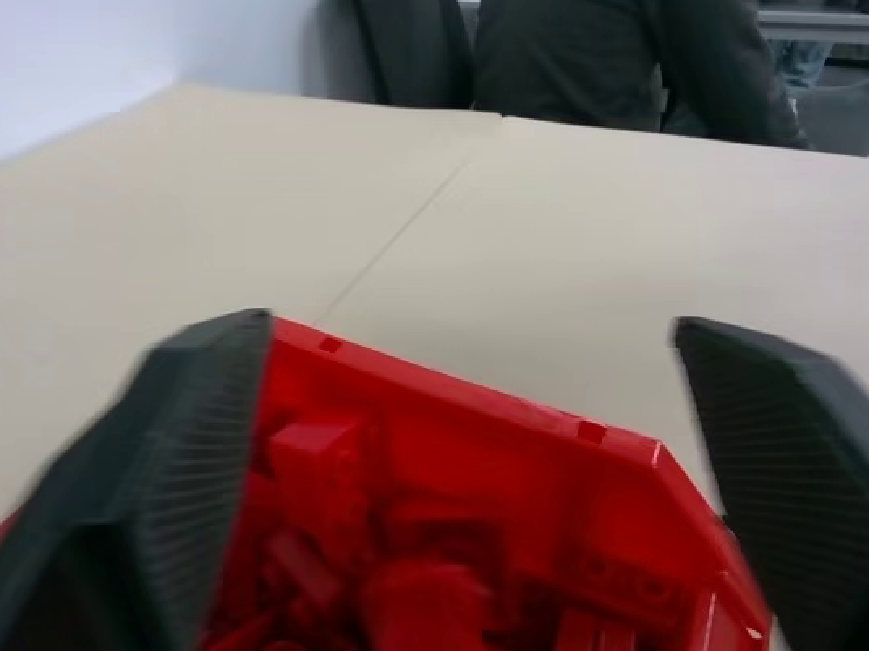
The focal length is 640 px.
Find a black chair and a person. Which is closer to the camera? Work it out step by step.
Black chair: pixel (406, 26), depth ~ 103.1 cm
Person: pixel (609, 4), depth ~ 80.4 cm
Depths: 80.4 < 103.1
Closer: person
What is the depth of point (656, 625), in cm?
18.0
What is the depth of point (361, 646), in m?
0.185
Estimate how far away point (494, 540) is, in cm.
20.2
